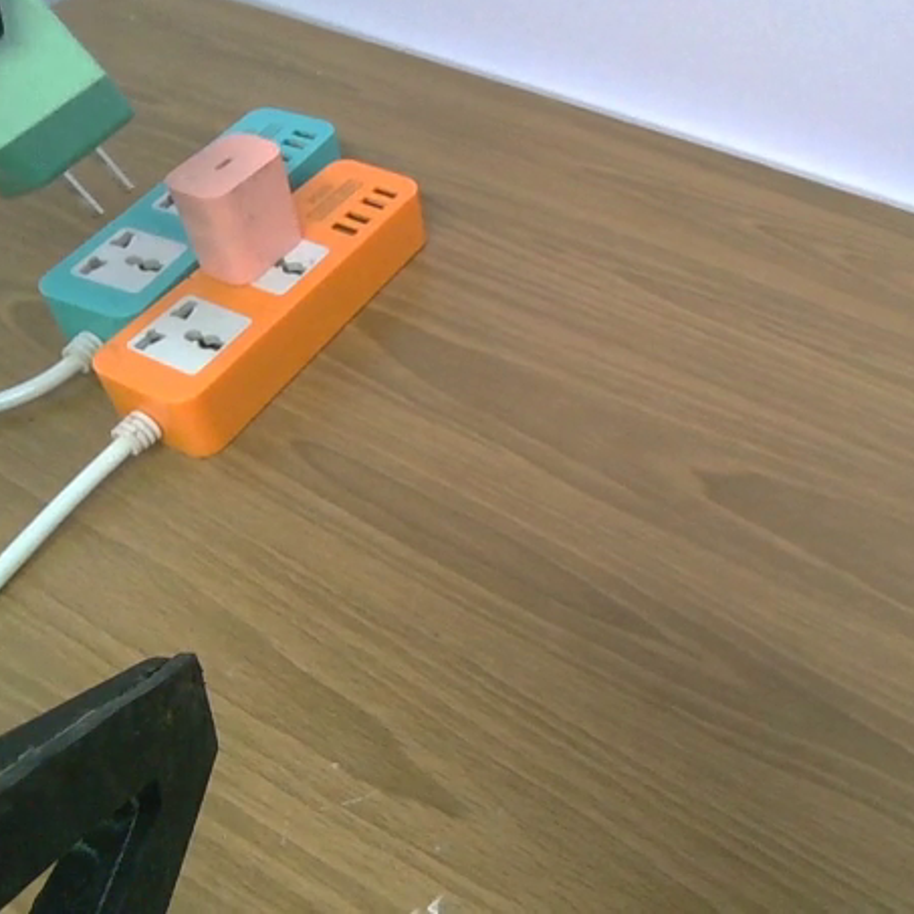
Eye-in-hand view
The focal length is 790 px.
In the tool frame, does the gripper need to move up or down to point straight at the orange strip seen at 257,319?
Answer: Down.
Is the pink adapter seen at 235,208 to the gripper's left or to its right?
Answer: Left.
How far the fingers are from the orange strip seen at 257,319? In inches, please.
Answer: About 9.9 in.
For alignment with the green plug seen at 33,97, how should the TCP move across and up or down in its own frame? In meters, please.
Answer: Left by 0.141 m, then up by 0.060 m.
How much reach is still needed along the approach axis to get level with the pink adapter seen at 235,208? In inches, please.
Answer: About 9.0 in.
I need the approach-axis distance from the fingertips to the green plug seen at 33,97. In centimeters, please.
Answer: About 15.1 cm.
